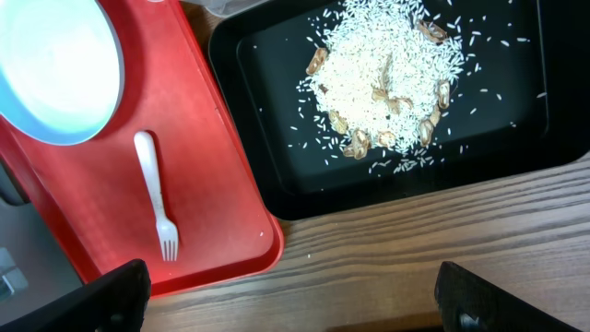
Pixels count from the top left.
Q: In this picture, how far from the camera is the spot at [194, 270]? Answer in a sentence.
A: Relative to the camera, the spot at [194, 270] sits at a depth of 14.9 inches.
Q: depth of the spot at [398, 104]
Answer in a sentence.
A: The distance from the camera to the spot at [398, 104] comes out to 10.6 inches.
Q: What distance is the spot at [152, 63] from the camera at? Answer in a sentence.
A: The distance from the camera to the spot at [152, 63] comes out to 11.9 inches.
